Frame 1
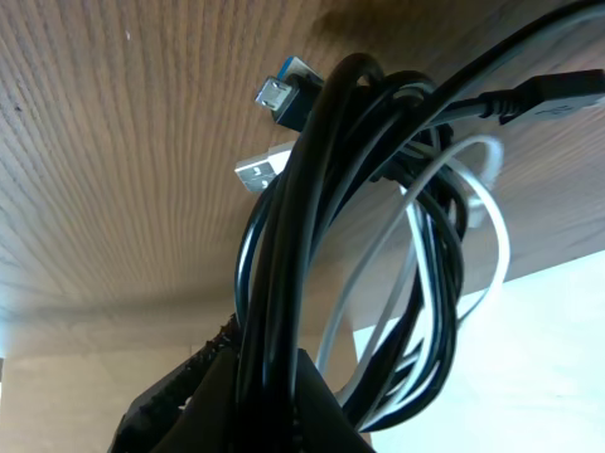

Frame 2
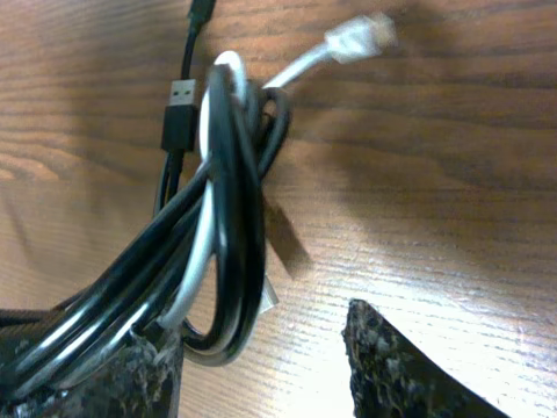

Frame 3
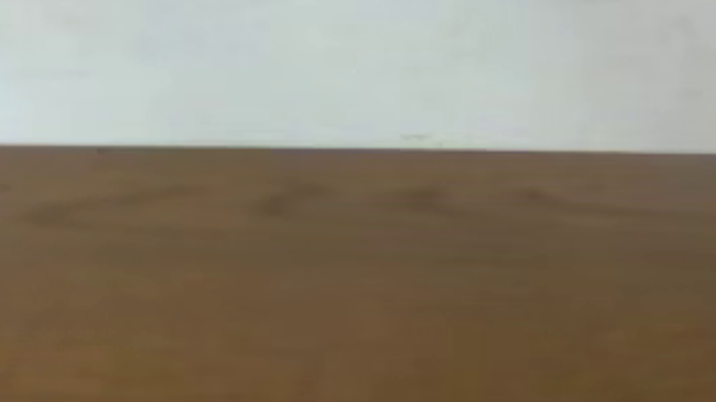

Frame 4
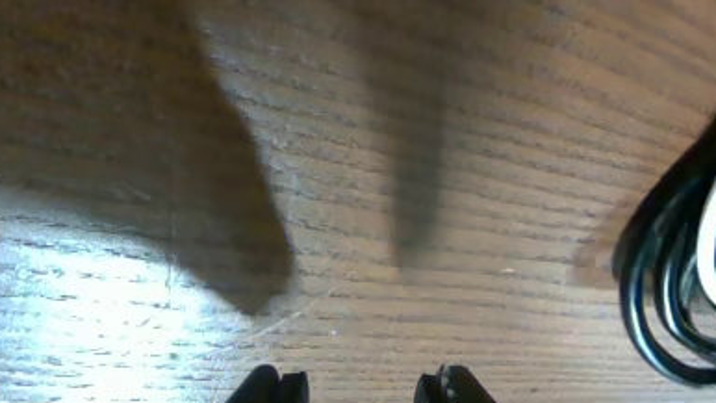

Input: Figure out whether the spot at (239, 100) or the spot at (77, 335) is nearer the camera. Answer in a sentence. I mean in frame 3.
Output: When the spot at (77, 335) and the spot at (239, 100) are compared by distance to the camera, the closer is the spot at (77, 335).
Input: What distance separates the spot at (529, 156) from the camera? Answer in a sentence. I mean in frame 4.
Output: Looking through the camera, the spot at (529, 156) is about 10.4 centimetres away.
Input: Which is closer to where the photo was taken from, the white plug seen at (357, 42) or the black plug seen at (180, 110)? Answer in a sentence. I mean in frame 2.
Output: Between the white plug seen at (357, 42) and the black plug seen at (180, 110), the one closer to the camera is the white plug.
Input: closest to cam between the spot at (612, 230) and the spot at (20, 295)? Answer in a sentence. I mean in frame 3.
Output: Between the spot at (612, 230) and the spot at (20, 295), the one more in the foreground is the spot at (20, 295).
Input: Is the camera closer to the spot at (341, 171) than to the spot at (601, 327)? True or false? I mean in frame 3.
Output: false
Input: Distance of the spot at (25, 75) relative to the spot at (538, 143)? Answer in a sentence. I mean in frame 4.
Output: A straight line from the spot at (538, 143) to the spot at (25, 75) would be 7.7 centimetres long.
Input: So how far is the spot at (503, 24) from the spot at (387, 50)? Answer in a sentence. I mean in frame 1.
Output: The spot at (387, 50) lies at a distance from the spot at (503, 24) of about 3.3 centimetres.
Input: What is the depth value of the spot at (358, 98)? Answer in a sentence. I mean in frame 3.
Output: The spot at (358, 98) appears at a camera distance of 59.6 centimetres.
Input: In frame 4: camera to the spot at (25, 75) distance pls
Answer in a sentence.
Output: The distance from the camera to the spot at (25, 75) is 6.9 centimetres.
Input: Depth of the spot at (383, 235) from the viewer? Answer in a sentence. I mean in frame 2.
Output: Seen from the camera, the spot at (383, 235) lies at a depth of 15.3 centimetres.
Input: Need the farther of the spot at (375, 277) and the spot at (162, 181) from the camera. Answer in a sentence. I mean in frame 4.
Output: Between the spot at (162, 181) and the spot at (375, 277), the one that lies farther from the camera is the spot at (375, 277).
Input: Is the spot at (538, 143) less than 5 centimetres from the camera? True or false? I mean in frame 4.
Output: false
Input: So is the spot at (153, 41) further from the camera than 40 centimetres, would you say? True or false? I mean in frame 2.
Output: false
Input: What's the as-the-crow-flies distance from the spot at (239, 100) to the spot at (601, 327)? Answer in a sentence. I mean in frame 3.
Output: The spot at (239, 100) and the spot at (601, 327) sit about 29.0 centimetres from each other.
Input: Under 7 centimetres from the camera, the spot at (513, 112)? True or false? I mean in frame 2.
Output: false
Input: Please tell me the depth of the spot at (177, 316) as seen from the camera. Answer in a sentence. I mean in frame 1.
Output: The camera sees the spot at (177, 316) at a depth of 54.4 centimetres.
